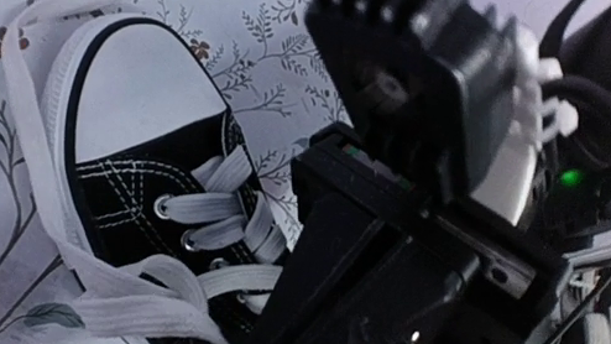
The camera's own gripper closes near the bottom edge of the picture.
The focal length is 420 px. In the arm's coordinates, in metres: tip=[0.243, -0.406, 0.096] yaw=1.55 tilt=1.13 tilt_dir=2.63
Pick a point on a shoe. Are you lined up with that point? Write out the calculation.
Shoe: pixel (155, 213)
Spot straight below the gripper: (246, 340)
Error right in the image ≈ -0.009 m
Error up in the image ≈ 0.041 m
Image right, in the arm's axes = (cos(yaw), sin(yaw)) = (cos(1.55), sin(1.55)) = (0.021, 1.000)
Image up, in the arm's axes = (-sin(yaw), cos(yaw)) = (-1.000, 0.021)
Move = error right × image right + error up × image up = -0.009 × (0.021, 1.000) + 0.041 × (-1.000, 0.021) = (-0.041, -0.008) m
New position = tip + move = (0.243, -0.406) + (-0.041, -0.008) = (0.202, -0.414) m
Distance to move = √((-0.041)² + (-0.008)²) = 0.042 m
Lined up (within 0.02 m)? 0.042 ≥ 0.02, so no
